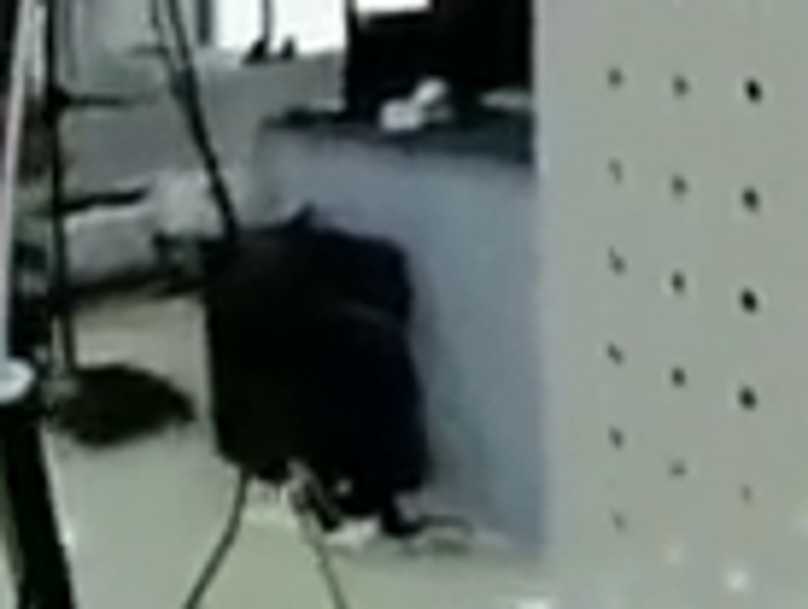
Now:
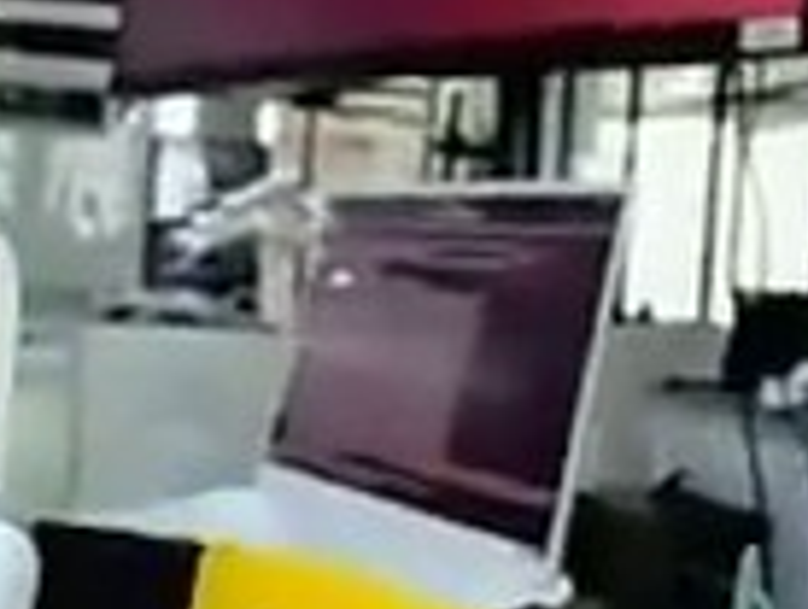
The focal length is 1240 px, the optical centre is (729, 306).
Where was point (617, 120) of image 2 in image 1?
out of view
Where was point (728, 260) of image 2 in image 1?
out of view
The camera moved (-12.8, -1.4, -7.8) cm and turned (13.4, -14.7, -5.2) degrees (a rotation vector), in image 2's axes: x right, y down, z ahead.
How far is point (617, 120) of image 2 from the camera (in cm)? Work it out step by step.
In image 1: out of view, so can't triangulate
Depth ≈ 613.9 cm
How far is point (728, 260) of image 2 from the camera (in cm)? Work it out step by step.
In image 1: out of view, so can't triangulate
Depth ≈ 553.3 cm
